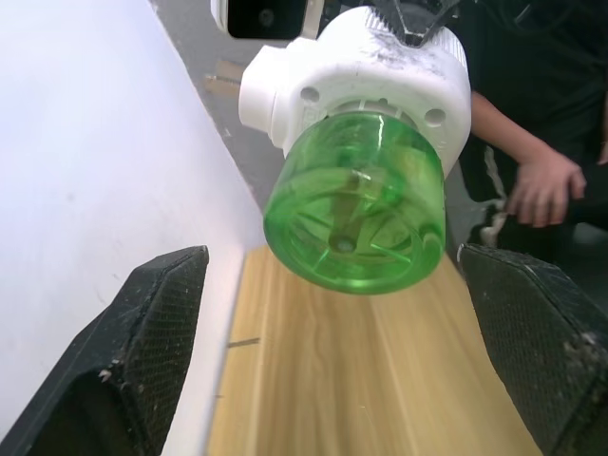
[request] Find out if the point at (299,406) is farther than 200 mm from the camera
[reply] yes
[request] Q: distance between the point at (332,136) and the point at (347,224) in mm? A rough figure will do.
[reply] ~25 mm
[request] Could you estimate how far the point at (347,224) is from the camera in mm? A rough figure will do.
[reply] ~101 mm
[request] I want to know how far the point at (370,84) is from the point at (299,406). (in mm) A rough figure will do.
[reply] ~316 mm
